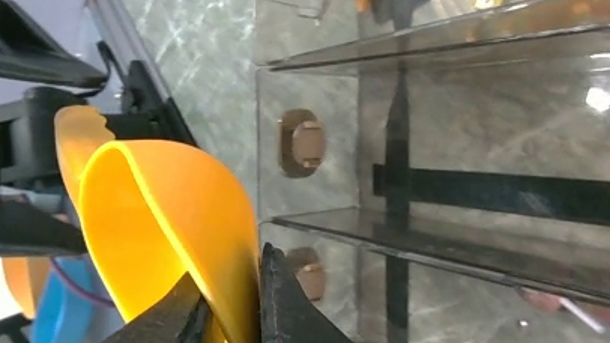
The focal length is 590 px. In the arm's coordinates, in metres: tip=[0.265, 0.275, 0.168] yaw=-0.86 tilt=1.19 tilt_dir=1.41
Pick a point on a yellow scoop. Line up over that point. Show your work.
Yellow scoop: pixel (166, 214)
Going straight down, the gripper lands at: (592, 214)
Error right in the picture ≈ 0.014 m, ignoring height (the point only appears left of the landing spot because of the viewpoint)
Error up in the picture ≈ 0.015 m
Picture right, in the arm's axes = (cos(yaw), sin(yaw)) = (cos(-0.86), sin(-0.86)) = (0.652, -0.758)
Picture up, in the arm's axes = (-sin(yaw), cos(yaw)) = (0.758, 0.652)
Move = error right × picture right + error up × picture up = 0.014 × (0.652, -0.758) + 0.015 × (0.758, 0.652) = (0.020, -0.001) m
New position = tip + move = (0.265, 0.275) + (0.020, -0.001) = (0.285, 0.274) m
Distance to move = √(0.020² + (-0.001)²) = 0.02002 m
Lined up before moving (within 0.02 m)? 0.02002 ≥ 0.02, so no
